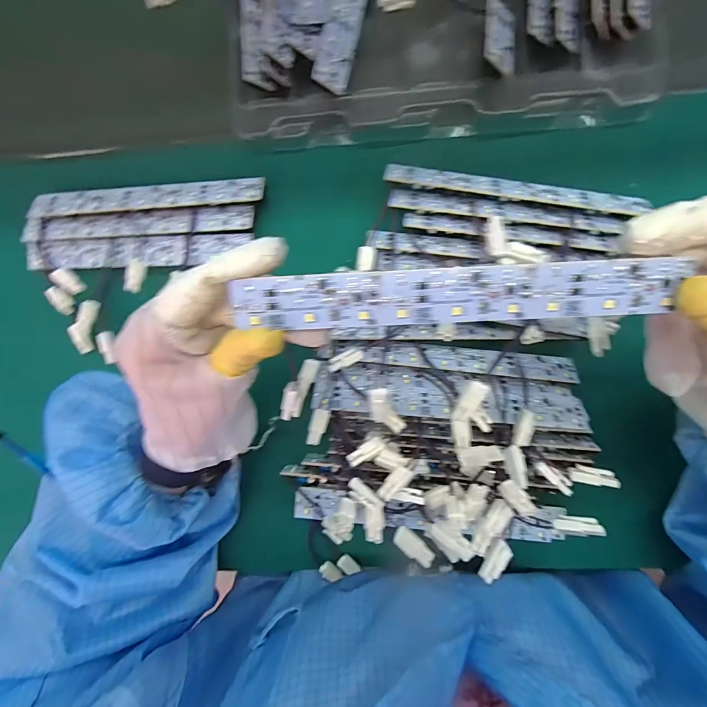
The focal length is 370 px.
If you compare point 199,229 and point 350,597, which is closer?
point 350,597

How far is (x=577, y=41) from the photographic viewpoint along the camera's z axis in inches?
10.52

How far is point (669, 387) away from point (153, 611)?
35.3 centimetres

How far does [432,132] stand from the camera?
289mm

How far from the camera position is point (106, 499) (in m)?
0.203

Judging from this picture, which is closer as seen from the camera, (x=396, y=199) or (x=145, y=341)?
(x=145, y=341)

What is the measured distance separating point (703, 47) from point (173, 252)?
0.479 meters

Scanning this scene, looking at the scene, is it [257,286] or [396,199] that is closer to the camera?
[257,286]

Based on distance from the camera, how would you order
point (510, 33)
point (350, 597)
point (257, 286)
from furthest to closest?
point (510, 33) > point (350, 597) > point (257, 286)

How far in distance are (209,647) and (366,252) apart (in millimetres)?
292

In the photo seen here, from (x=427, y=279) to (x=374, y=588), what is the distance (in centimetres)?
21.5

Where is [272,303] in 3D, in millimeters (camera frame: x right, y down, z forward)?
(-35, -22, 159)

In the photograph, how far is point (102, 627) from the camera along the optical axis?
25.4 centimetres

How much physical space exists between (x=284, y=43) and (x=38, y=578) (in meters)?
0.413

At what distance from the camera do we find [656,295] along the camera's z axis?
156mm

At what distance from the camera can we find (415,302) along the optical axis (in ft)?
0.520

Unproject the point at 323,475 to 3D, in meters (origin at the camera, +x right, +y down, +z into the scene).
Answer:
(-0.024, 0.096, 0.290)

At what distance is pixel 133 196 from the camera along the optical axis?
0.980 feet

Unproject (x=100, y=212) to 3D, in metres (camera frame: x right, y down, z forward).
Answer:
(-0.204, -0.114, 0.299)

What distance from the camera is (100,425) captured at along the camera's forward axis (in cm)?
23.0

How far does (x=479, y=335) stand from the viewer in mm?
279

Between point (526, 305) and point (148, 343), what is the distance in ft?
0.544

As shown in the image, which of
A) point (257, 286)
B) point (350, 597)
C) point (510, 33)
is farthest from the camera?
point (510, 33)
